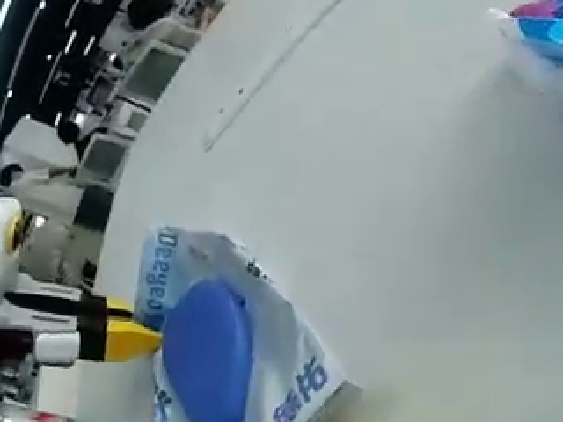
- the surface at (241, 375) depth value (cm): 15
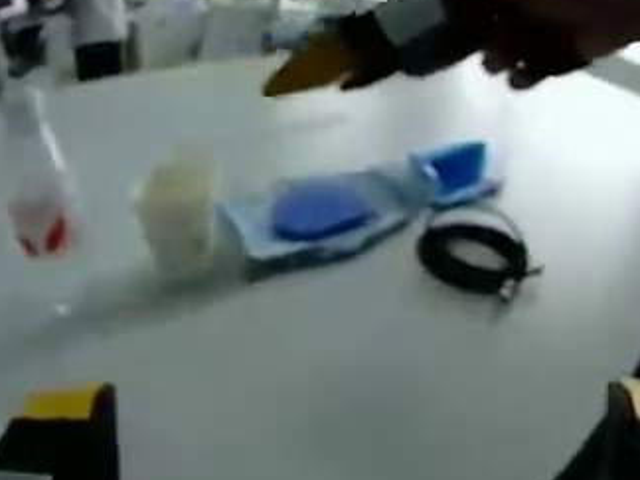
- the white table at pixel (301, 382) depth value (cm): 27
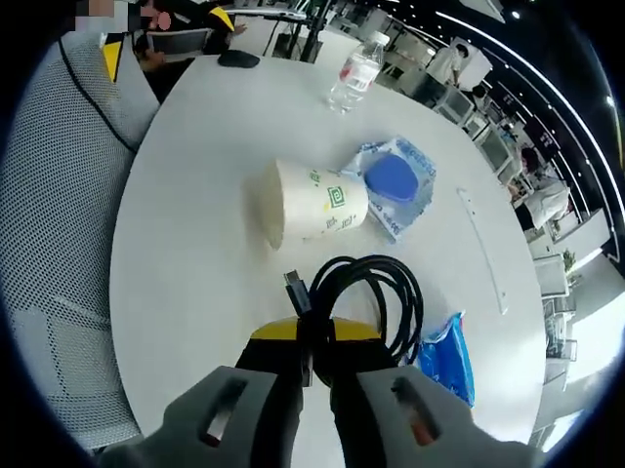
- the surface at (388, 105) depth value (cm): 45
